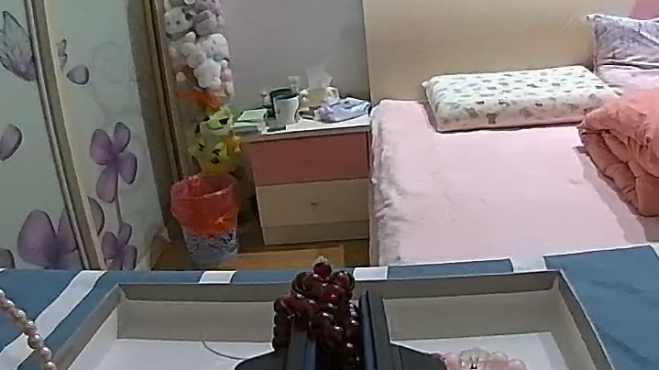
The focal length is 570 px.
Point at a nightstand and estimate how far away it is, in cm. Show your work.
Location: (312, 169)
Edge pixels: (305, 118), (315, 240)
Span in pixels = √((315 - 305)² + (240 - 118)²) = 122 px
Actual span ≈ 46.6 cm
Distance from the camera = focal length · actual span / span in pixels = 570 · 46.6 / 122 = 217.7 cm
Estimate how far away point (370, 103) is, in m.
2.226
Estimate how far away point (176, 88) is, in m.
2.237
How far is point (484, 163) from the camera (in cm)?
154.8
